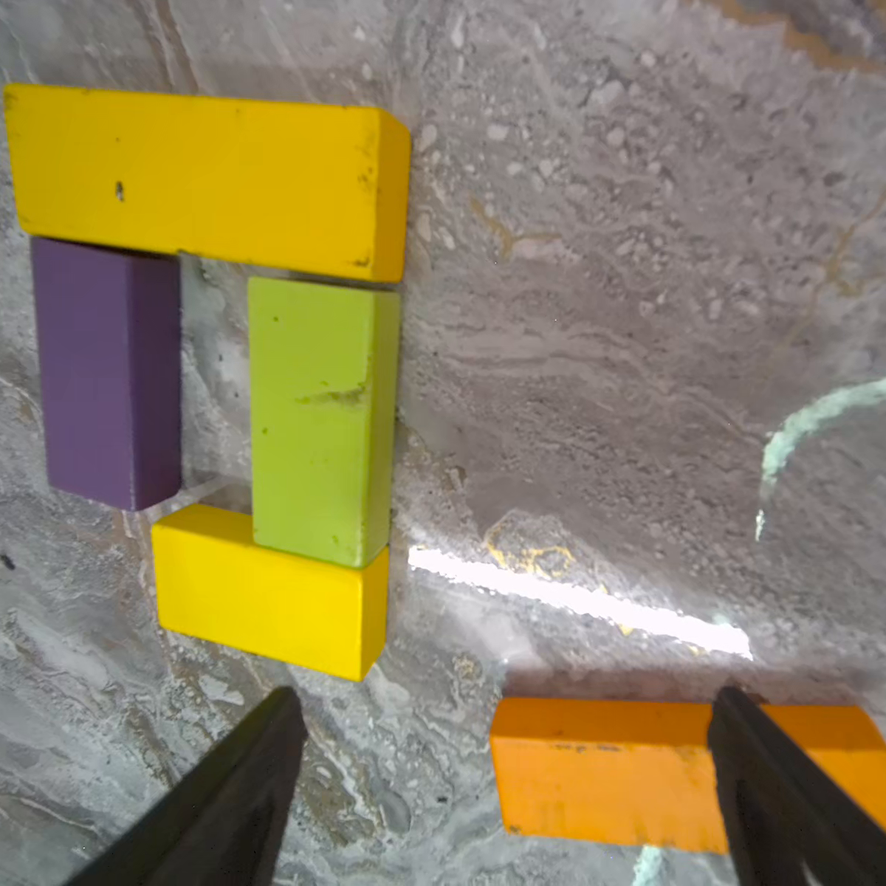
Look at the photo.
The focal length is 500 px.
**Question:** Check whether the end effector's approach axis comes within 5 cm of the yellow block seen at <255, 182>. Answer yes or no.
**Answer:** No

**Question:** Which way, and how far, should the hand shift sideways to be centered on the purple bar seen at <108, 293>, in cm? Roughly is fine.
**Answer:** Left 9 cm

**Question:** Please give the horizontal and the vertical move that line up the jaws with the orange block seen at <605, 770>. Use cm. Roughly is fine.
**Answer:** Right 2 cm, down 3 cm

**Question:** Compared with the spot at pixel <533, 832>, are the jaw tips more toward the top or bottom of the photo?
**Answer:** Top

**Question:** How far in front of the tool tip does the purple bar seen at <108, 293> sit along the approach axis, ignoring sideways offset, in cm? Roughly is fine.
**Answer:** 5 cm

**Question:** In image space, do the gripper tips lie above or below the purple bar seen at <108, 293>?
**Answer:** Below

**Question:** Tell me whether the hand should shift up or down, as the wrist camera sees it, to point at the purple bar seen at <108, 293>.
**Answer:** Up

